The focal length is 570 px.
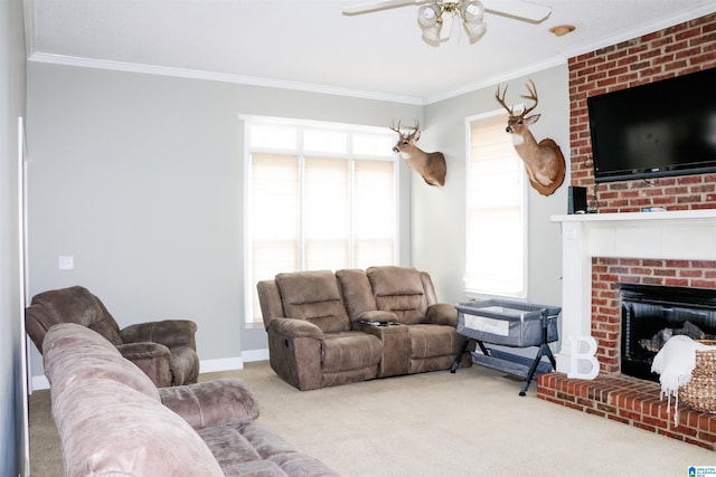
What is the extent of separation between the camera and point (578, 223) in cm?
459

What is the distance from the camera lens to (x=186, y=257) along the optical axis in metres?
5.52

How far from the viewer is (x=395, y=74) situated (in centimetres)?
570

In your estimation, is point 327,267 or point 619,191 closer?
point 619,191

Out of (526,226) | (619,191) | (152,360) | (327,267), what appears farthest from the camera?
(327,267)

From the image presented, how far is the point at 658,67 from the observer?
425 cm

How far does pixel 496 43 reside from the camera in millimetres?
4684

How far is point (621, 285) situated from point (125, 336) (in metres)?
3.97

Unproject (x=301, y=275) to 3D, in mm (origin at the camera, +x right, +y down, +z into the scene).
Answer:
(-548, 358, 5578)

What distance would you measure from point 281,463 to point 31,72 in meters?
4.33

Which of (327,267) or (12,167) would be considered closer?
(12,167)

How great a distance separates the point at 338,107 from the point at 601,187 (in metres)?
2.95

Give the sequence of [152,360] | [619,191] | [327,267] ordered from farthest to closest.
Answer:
[327,267] > [619,191] > [152,360]

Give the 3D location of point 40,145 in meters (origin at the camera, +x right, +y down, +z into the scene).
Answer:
(-2.73, -0.80, 4.94)

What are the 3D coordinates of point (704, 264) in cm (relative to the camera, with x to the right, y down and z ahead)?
(242, 18, 401)

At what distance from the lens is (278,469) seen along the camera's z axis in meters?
2.10

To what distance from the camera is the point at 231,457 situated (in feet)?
7.41

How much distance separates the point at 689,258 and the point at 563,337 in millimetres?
1201

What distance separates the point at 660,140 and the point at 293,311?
3.33 meters

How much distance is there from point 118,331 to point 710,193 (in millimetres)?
4500

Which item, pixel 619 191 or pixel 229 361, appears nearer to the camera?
pixel 619 191

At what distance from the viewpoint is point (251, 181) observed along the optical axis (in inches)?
235

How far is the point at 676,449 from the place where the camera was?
11.4 feet
